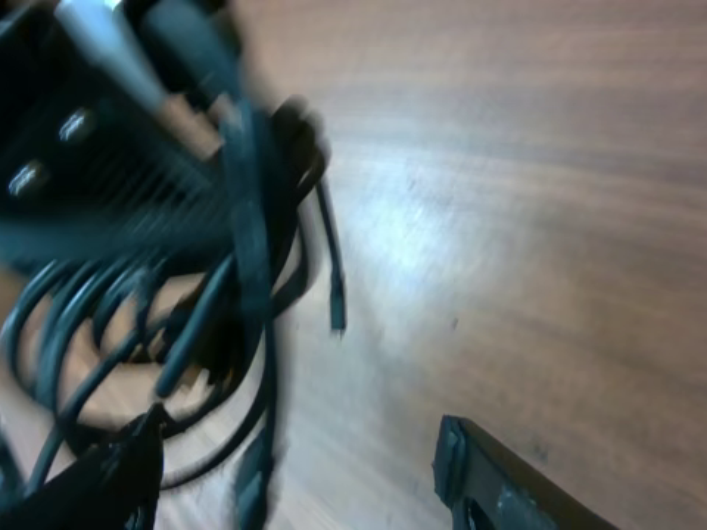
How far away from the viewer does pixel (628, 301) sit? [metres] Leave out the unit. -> 0.274
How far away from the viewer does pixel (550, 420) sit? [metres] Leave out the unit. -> 0.281
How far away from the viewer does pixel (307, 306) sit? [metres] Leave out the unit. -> 0.405
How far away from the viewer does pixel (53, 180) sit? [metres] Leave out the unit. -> 0.123
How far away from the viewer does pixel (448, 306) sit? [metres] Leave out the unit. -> 0.332
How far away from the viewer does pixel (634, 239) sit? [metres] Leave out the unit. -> 0.279
